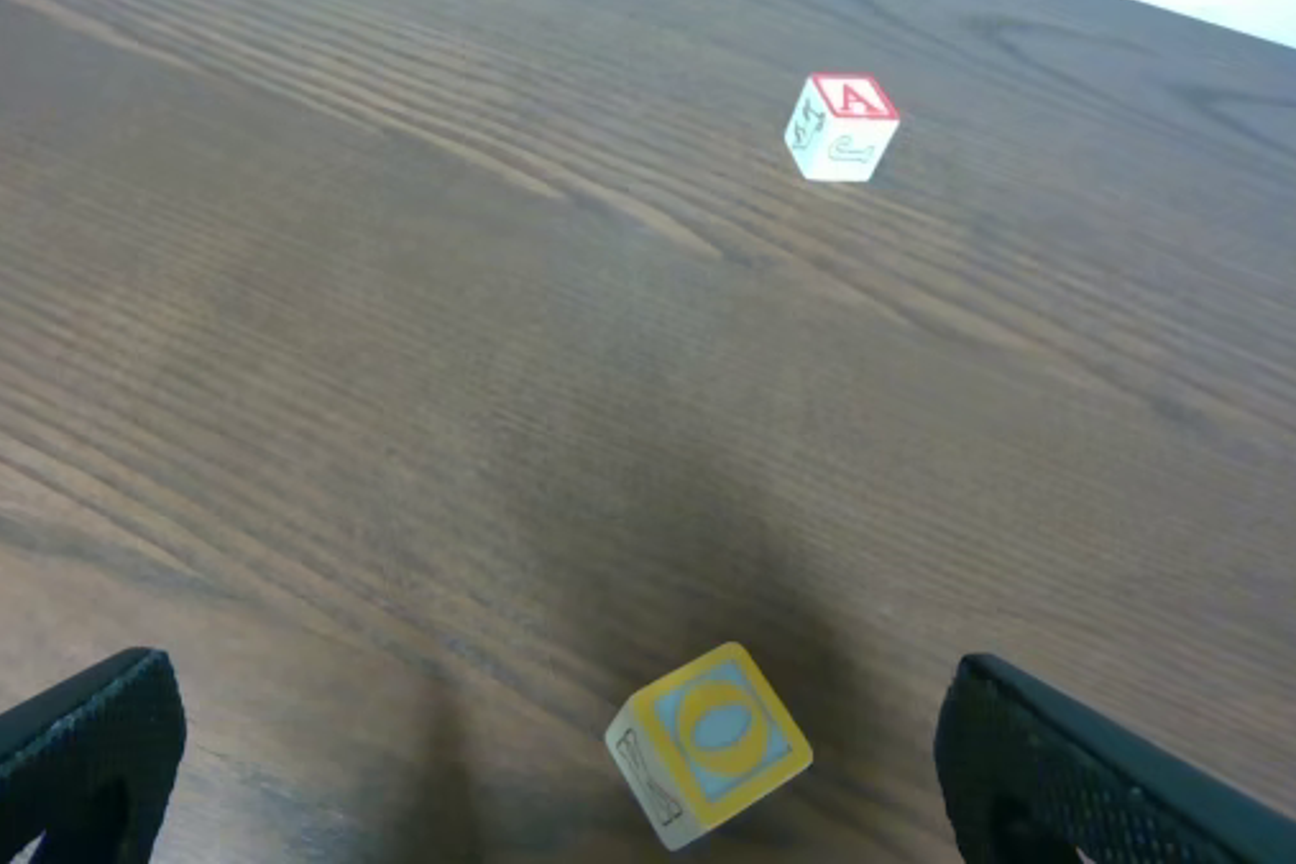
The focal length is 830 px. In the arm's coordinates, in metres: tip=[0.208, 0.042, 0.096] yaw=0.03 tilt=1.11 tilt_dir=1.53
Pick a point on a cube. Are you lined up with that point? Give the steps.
Cube: pixel (704, 737)
Spot straight below the gripper: (475, 855)
Error right in the image ~ 0.044 m
Error up in the image ~ 0.018 m
Image right, in the arm's axes = (cos(yaw), sin(yaw)) = (cos(0.03), sin(0.03)) = (1.000, 0.030)
Image up, in the arm's axes = (-sin(yaw), cos(yaw)) = (-0.030, 1.000)
Move = error right * image right + error up * image up = 0.044 * (1.000, 0.030) + 0.018 * (-0.030, 1.000) = (0.043, 0.019) m
Target = tip + move = (0.208, 0.042) + (0.043, 0.019) = (0.251, 0.061) m
Length of the move = sqrt(0.043**2 + 0.019**2) = 0.047 m
Lined up (within 0.02 m)? 0.047 >= 0.02, so no
